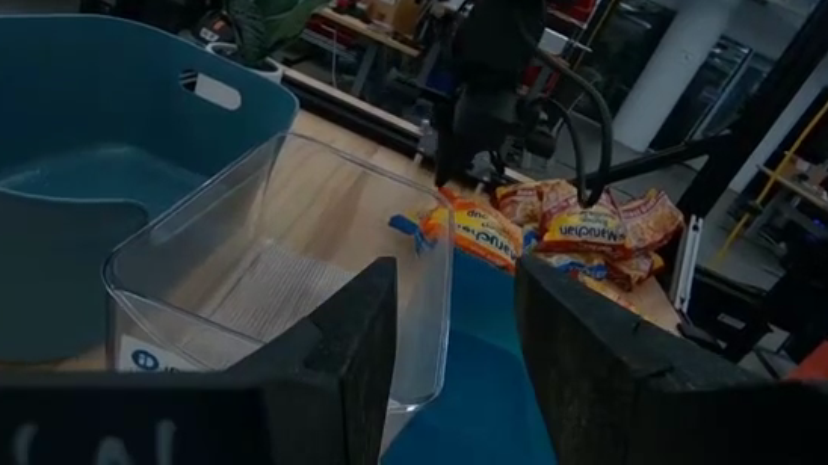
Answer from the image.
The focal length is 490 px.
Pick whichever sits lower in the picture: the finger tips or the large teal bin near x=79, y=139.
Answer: the finger tips
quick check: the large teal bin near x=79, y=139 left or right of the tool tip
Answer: left
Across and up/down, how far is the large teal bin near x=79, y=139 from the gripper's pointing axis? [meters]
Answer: 0.307 to the left and 0.041 down
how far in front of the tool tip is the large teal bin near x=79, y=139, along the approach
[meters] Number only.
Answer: 0.319
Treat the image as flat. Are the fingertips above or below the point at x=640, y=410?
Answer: above
